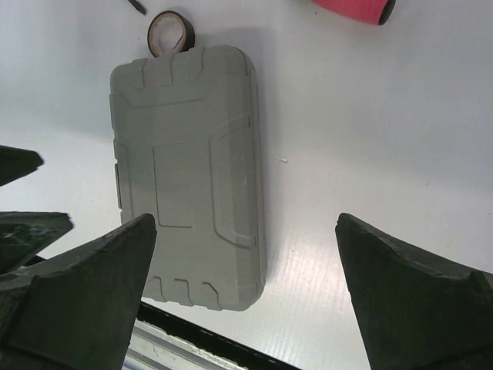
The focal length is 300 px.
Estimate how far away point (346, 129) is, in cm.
22.7
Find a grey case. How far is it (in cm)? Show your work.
Position in the image: (186, 109)
Edges: (181, 53), (194, 305)
Span in the image = √((194 - 181)² + (305 - 53)²) = 252 px
True span ≈ 19.2 cm
Distance from the camera = focal length × true span / span in the image = 300 × 19.2 / 252 = 22.9 cm
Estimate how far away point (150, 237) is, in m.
0.141
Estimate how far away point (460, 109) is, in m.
0.200
